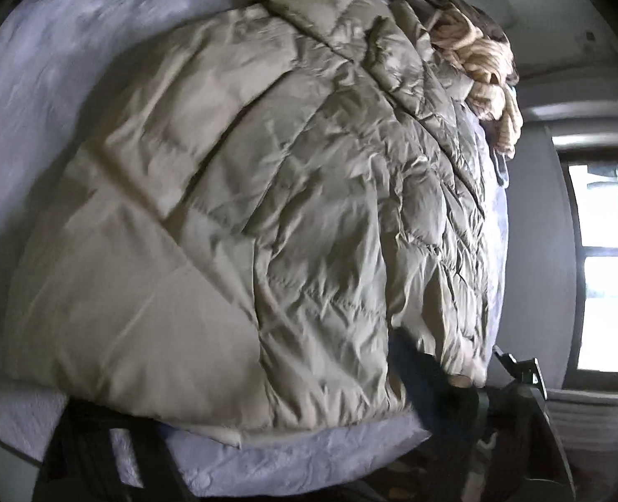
From where the picture was taken, point 221,158 is about 12.9 cm away.
The nearer to the camera, of point 274,428 and point 293,147, is point 274,428.
Checking point 165,169 against point 387,243, the farther from the camera turns out to be point 387,243.
Point 157,195 sits 10.9 cm from the camera.
Point 297,332 has a depth from the camera of 12.2 cm.
